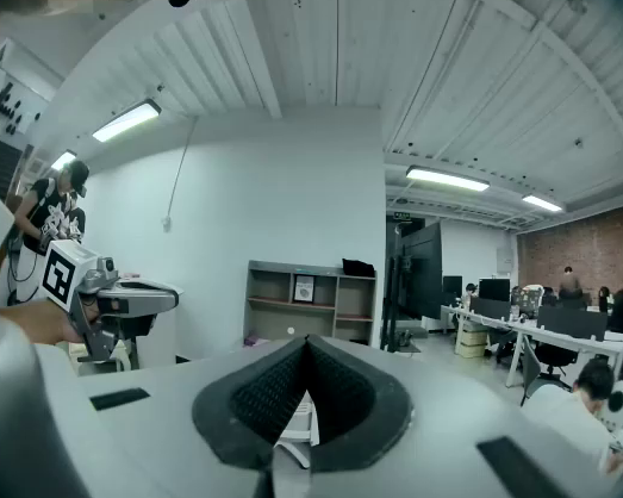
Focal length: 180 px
camera proximity point (181, 123) vs point (344, 207): point (344, 207)
point (184, 151) depth (from camera): 1.53 m
depth at point (147, 274): 1.39 m
